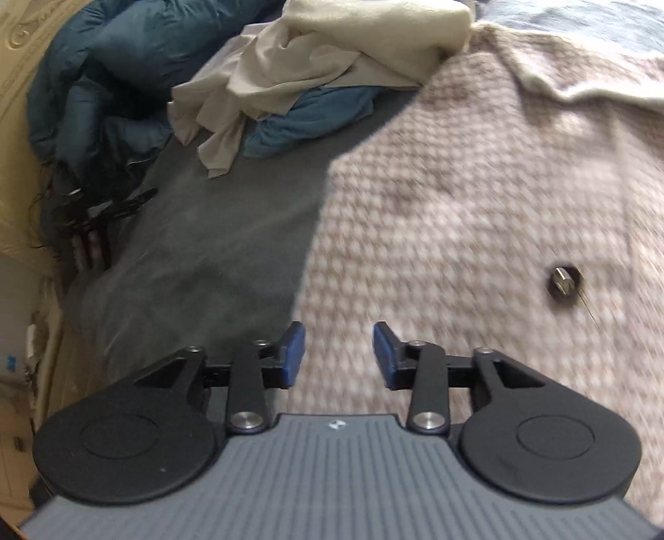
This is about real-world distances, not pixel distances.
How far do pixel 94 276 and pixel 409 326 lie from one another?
2.031 ft

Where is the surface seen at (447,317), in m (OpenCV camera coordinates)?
(0.070, 0.033, 0.181)

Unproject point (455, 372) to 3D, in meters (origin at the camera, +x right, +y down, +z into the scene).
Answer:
(0.036, 0.033, 0.083)

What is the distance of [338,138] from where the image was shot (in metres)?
0.316

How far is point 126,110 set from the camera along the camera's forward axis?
0.513 meters

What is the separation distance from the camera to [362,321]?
19.9 cm

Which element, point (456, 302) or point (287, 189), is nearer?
point (456, 302)

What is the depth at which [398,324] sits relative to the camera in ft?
0.626

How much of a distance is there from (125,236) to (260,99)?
35.4 centimetres

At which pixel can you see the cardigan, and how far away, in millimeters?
[457,208], 203 millimeters

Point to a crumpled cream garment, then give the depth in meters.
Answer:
(332, 54), 0.293 meters

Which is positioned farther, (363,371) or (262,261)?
(262,261)

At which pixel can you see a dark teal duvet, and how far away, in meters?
(125, 62), 0.440 meters

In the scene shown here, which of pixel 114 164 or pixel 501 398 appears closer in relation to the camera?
pixel 501 398

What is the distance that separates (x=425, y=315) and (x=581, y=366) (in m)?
0.109

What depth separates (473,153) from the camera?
8.35 inches

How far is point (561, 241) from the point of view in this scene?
0.538 feet

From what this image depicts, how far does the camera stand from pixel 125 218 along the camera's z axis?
0.497 metres

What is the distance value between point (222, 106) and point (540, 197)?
17.46 inches

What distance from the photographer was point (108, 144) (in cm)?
50.2
